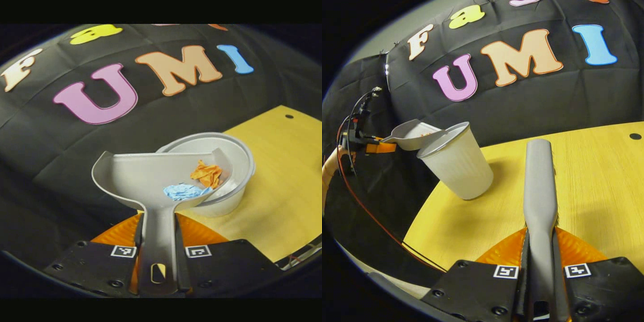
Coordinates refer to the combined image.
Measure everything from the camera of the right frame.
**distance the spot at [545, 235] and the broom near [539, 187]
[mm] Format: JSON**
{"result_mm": 54}

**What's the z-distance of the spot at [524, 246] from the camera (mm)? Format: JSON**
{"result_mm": 98}

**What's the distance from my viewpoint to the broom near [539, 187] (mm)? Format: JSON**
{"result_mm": 138}

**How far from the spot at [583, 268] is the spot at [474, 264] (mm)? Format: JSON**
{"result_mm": 65}

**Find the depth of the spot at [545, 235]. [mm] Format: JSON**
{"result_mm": 100}

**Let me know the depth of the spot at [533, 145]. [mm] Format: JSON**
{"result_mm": 182}

